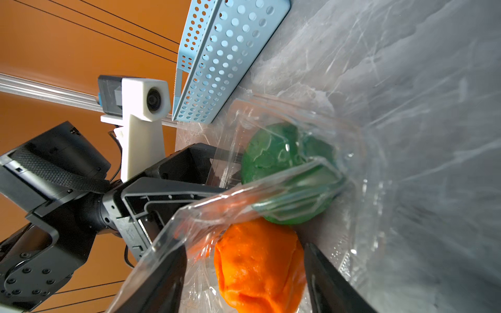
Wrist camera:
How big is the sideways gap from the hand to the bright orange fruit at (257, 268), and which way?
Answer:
0.7 cm right
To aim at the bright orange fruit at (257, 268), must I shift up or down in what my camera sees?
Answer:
down
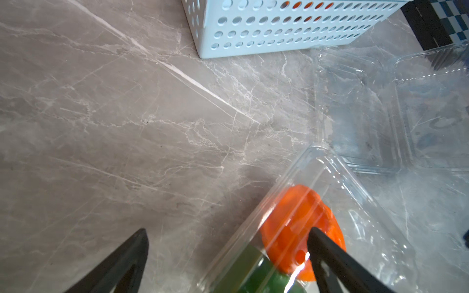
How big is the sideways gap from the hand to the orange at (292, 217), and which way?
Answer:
5.3 cm right
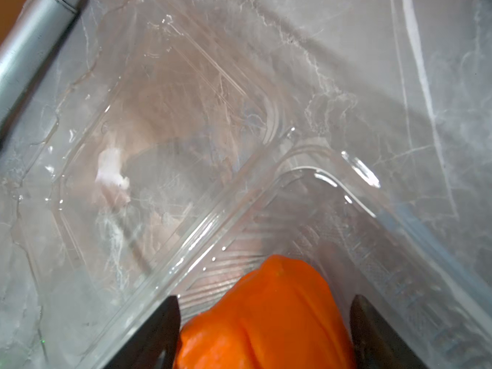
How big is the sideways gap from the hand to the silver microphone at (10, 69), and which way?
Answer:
26.6 cm left
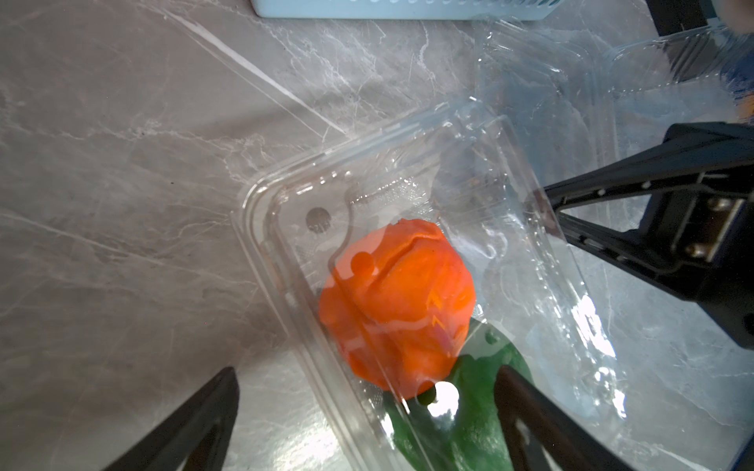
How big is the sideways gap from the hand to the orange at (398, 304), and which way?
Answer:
1.1 cm right
